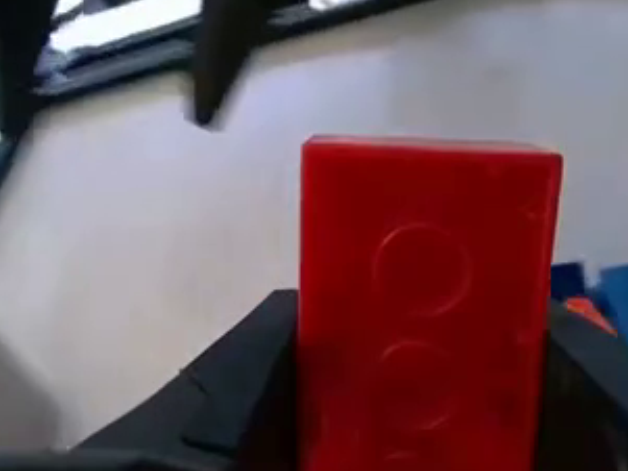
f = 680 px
Q1. How far back from the lens is the long red block located at 432,309? Report lengths in metres. Return JSON.
A1. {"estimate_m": 0.083}

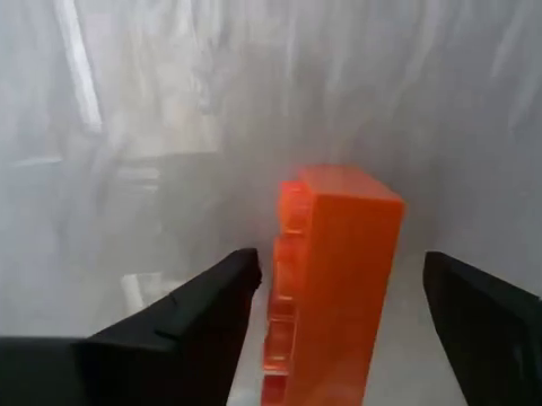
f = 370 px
Q2. How far back from the lens is the point at 335,28? Report lengths in metres. Return JSON.
A2. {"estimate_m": 0.099}

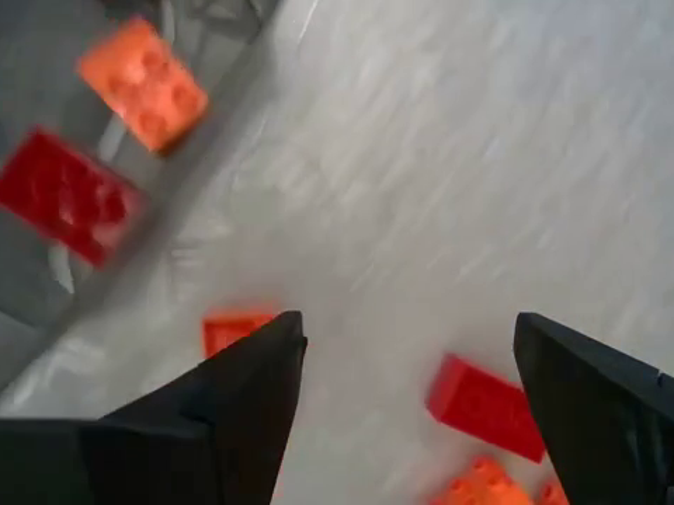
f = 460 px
Q3. How far back from the lens is the red brick located at 487,407? Report lengths in metres. Return JSON.
A3. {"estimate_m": 0.222}

